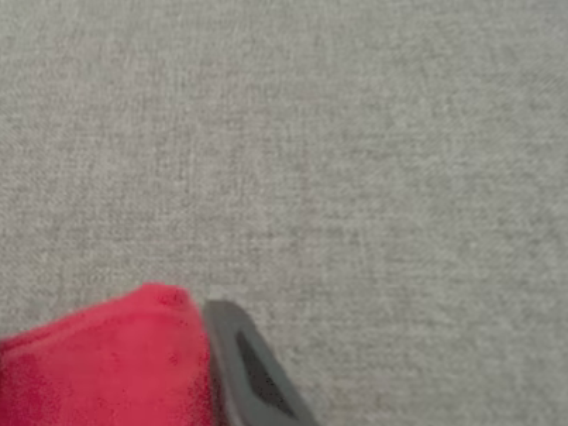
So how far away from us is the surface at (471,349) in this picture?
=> Depth: 10.7 centimeters.
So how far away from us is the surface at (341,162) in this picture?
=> Depth: 12.7 centimeters.
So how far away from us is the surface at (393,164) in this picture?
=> Depth: 12.9 centimeters.
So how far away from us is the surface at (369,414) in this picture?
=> Depth: 9.9 centimeters.
